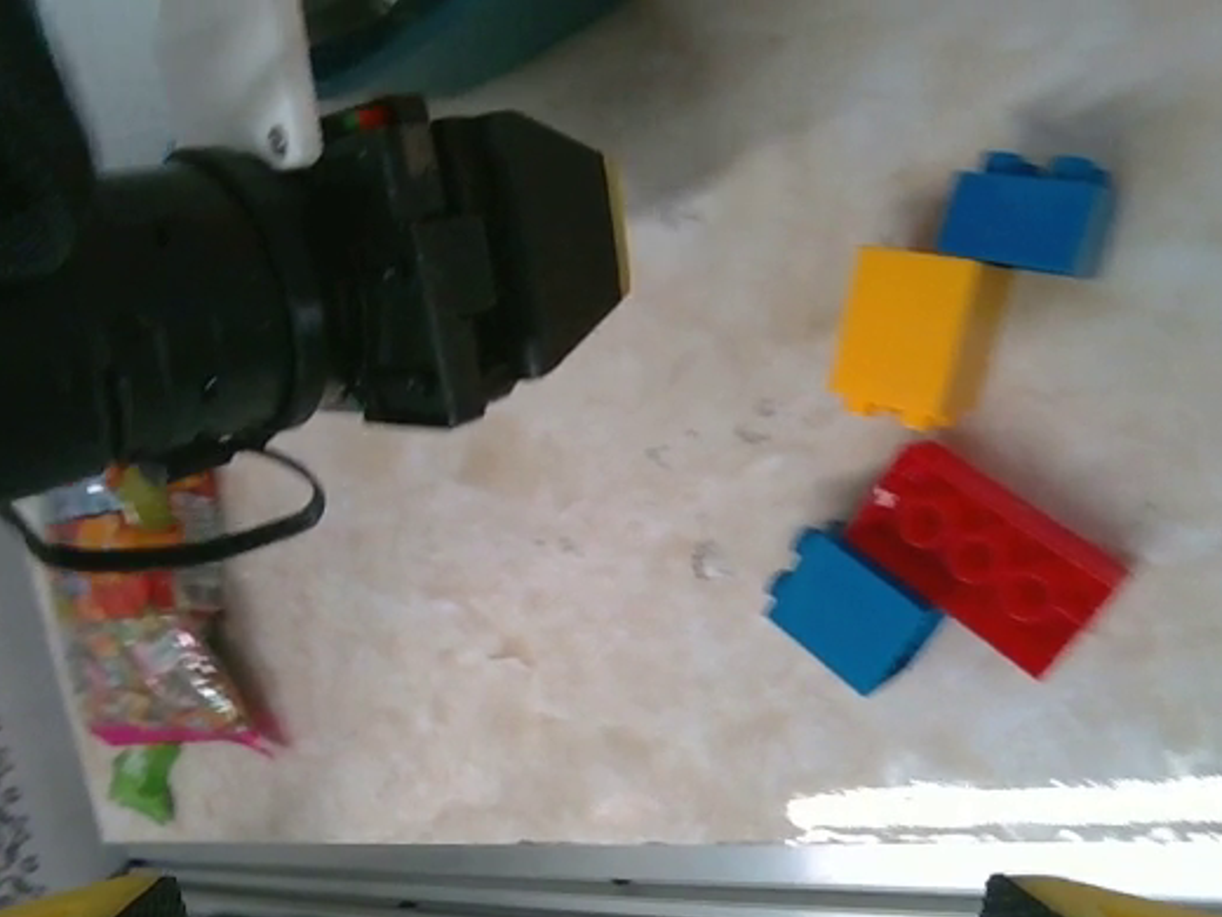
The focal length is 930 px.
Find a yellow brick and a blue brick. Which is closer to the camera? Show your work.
Yellow brick: pixel (910, 337), depth: about 23.2 cm
Blue brick: pixel (1028, 210), depth: about 21.0 cm
Compare the depths: 21.0 < 23.2
Answer: blue brick
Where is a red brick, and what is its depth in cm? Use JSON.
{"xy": [985, 556], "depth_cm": 23.8}
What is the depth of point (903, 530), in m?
0.25
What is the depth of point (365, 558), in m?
0.45
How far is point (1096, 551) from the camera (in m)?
0.23
